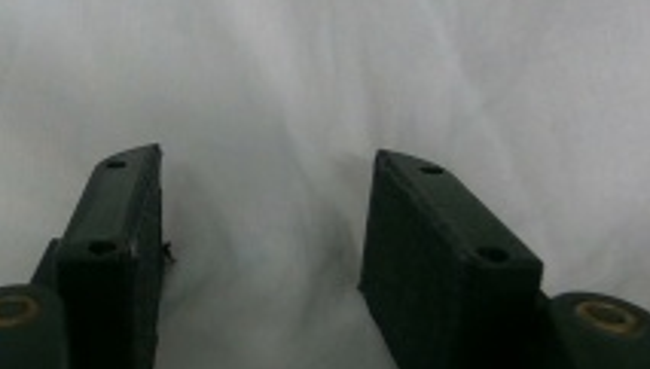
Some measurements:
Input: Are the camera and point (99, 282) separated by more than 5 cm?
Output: yes
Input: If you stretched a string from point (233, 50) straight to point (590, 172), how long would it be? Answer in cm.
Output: 9 cm
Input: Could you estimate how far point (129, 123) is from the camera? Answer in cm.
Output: Roughly 15 cm from the viewpoint.
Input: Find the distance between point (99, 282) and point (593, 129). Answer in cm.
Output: I get 13 cm.
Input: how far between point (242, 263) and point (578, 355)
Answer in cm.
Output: approx 9 cm
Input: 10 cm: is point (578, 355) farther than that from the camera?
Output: no
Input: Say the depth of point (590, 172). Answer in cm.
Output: It's 16 cm away.
